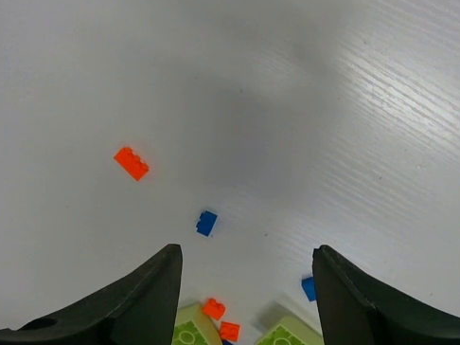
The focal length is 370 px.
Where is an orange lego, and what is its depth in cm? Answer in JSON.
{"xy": [131, 162], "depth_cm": 26.6}
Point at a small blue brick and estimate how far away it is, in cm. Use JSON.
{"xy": [204, 226], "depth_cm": 27.4}
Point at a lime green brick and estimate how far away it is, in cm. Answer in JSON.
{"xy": [291, 342], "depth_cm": 28.4}
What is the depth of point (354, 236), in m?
0.27
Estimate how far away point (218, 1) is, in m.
0.22
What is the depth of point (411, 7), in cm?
21.0
